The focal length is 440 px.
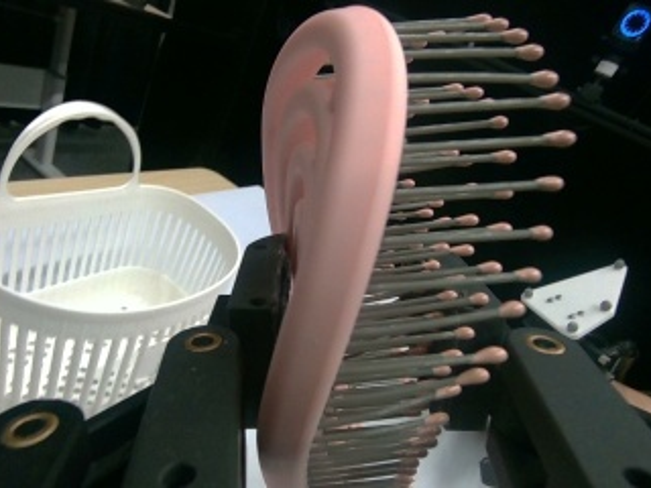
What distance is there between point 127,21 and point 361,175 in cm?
134.4

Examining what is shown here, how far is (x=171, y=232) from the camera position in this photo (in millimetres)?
335

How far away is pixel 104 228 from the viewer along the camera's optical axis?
0.301 m

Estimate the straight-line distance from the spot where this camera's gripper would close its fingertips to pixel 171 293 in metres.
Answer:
0.265

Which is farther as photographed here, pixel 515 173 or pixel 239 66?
pixel 239 66

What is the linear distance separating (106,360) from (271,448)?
7.24 inches

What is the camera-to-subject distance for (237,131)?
1580 mm

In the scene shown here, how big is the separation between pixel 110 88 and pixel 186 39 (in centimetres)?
92.6

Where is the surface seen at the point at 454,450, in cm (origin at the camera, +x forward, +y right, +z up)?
(37.3, 10.8, -17.3)

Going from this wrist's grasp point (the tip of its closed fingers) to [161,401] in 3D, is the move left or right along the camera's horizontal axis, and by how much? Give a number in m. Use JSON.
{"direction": "left", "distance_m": 0.027}

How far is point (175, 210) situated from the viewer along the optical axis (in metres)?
0.328

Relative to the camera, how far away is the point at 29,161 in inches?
65.89

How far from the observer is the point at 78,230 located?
28.3cm

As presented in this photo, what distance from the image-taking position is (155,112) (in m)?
1.556

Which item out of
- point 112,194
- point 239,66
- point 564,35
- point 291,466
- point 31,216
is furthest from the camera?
point 239,66

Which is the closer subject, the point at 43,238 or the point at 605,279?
the point at 43,238

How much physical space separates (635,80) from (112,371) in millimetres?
1303

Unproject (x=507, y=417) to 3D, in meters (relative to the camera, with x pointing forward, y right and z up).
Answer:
(0.074, 0.030, -0.029)

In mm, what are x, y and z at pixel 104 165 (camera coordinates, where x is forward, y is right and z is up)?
(1949, -999, 354)

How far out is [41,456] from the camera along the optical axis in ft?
0.162

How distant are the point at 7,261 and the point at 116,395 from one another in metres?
0.104

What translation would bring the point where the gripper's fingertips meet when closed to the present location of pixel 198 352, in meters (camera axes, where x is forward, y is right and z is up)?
(-0.046, -0.025, -0.009)

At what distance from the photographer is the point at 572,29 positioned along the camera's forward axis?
1.126m

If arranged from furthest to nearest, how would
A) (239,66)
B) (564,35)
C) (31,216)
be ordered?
(239,66) → (564,35) → (31,216)

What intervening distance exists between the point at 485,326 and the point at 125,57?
8.002ft

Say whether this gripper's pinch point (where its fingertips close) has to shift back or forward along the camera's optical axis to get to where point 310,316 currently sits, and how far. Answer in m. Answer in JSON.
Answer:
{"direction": "back", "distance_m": 0.056}

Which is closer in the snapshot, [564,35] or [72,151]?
[564,35]
